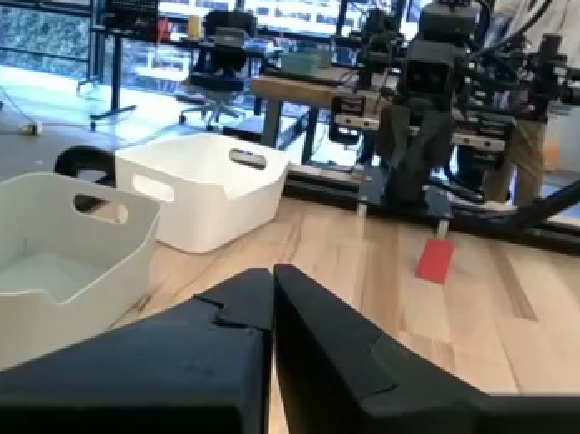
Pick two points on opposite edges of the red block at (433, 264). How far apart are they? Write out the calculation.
Physical span ≈ 4.5 cm
Endpoints: (430, 279), (440, 239)
Span in pixels = √((440 − 430)² + (279 − 239)²) = 41 px
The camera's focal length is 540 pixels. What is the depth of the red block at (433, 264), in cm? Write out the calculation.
Depth = focal length × physical span / span in pixels = 540 × 4.5 / 41 = 59.3 cm
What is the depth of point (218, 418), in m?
0.035
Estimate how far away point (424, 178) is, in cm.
72.1
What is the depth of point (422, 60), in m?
0.546
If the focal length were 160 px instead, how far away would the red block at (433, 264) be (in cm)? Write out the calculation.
Depth = focal length × physical span / span in pixels = 160 × 4.5 / 41 = 17.6 cm
